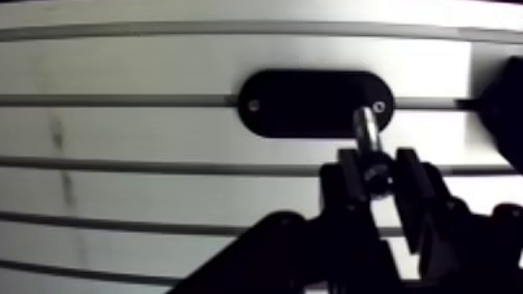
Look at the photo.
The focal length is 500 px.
width (the black oval holder near <295, 103>) (cm) = 4.4
camera range to the black oval holder near <295, 103> (cm) = 32.2
